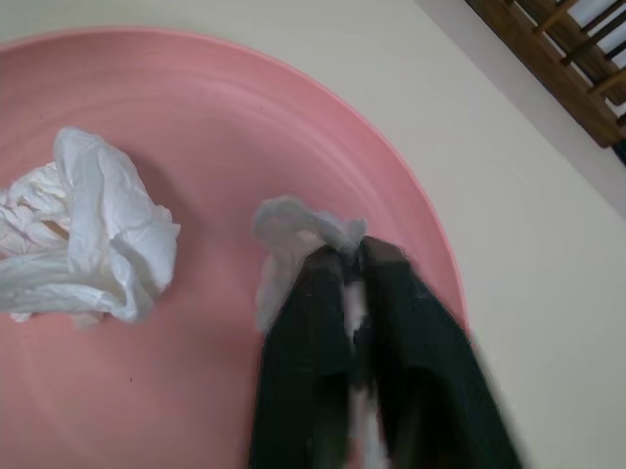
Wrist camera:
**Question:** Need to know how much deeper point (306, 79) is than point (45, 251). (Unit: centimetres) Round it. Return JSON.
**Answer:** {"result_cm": 6}

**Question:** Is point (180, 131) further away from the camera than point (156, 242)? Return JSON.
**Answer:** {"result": true}

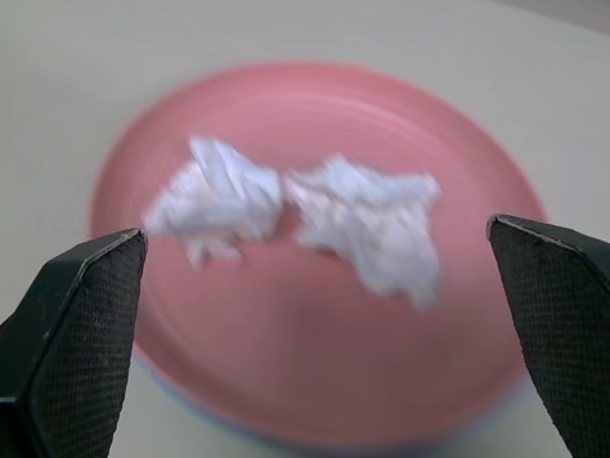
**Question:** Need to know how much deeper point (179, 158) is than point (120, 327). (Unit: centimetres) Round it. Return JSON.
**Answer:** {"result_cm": 15}

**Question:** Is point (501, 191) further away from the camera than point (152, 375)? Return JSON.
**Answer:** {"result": true}

